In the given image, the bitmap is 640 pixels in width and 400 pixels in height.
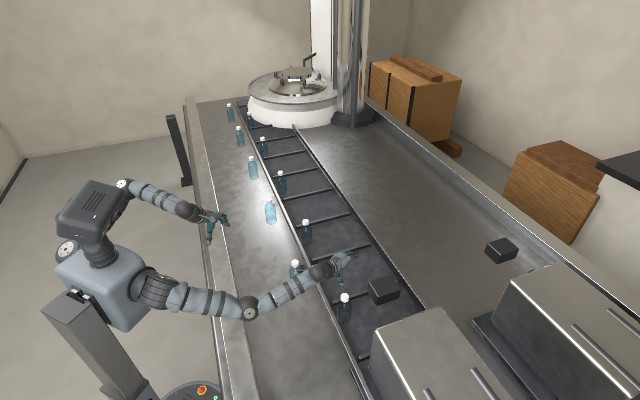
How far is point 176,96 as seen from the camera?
14.619ft

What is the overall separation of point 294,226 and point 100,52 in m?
3.617

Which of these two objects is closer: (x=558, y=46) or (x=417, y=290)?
(x=417, y=290)

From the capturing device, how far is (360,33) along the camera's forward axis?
243.2cm

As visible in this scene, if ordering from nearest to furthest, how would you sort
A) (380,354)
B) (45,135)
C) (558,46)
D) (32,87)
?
(380,354), (558,46), (32,87), (45,135)

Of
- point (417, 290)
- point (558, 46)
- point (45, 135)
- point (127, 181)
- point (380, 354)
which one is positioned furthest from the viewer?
point (45, 135)

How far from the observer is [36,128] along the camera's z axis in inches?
161.67

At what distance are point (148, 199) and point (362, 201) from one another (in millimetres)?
1233

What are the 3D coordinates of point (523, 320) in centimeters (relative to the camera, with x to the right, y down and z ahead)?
(72.3, 42.8, 120.9)

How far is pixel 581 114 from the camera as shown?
304.8cm

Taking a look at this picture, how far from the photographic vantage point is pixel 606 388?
97.1 cm

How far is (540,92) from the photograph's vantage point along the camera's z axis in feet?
11.040

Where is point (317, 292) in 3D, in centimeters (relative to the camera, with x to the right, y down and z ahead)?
(-1.1, 42.1, 155.0)

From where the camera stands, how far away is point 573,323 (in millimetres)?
1087

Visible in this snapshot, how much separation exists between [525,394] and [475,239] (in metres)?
0.780

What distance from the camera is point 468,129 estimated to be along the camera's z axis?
4401 millimetres

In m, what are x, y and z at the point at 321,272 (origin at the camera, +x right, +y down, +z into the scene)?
(0.005, 0.244, 1.144)

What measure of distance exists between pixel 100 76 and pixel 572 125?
5078 mm

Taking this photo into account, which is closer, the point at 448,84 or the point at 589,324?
the point at 589,324

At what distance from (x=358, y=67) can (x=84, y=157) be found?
367.1 centimetres

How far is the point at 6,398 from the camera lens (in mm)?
2003

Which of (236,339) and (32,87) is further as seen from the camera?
(32,87)

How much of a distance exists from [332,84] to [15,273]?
310.3 cm
